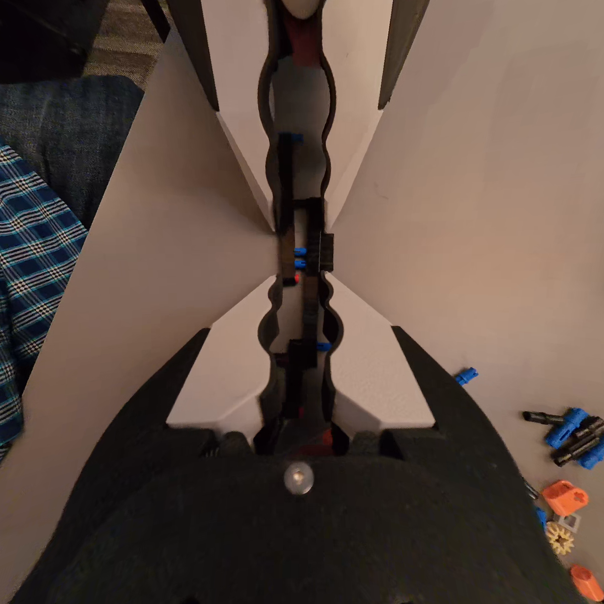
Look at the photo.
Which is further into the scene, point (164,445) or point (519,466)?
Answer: point (519,466)
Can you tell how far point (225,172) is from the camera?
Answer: about 17.4 cm
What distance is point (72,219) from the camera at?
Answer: about 19.4 cm
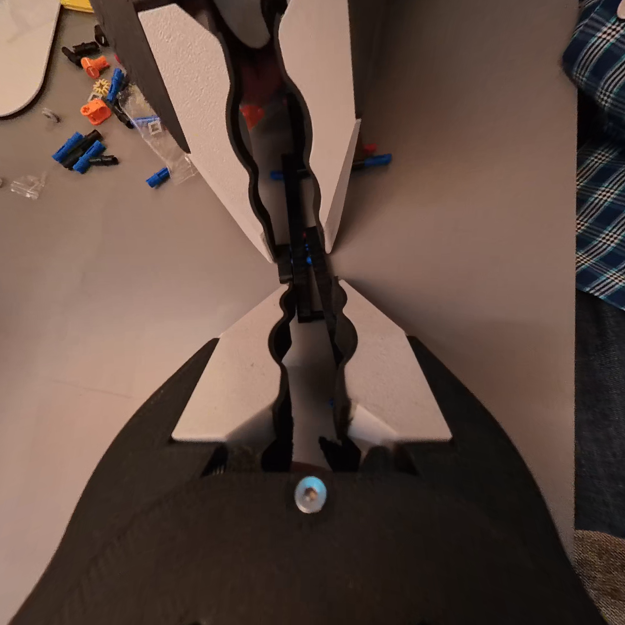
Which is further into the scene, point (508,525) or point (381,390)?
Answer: point (381,390)
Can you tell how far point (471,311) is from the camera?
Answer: about 14.8 cm
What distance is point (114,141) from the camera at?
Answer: about 17.5 cm
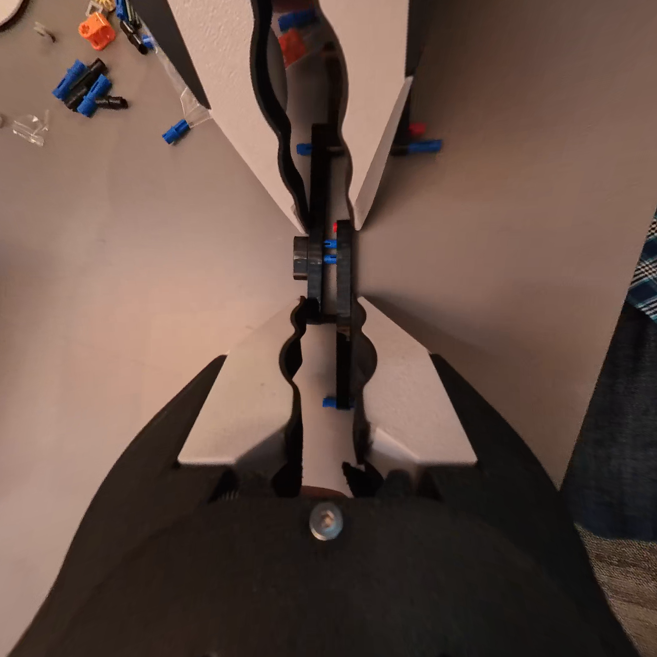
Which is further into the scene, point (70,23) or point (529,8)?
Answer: point (70,23)
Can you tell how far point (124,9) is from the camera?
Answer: about 14.8 cm
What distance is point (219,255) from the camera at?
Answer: about 16.0 cm
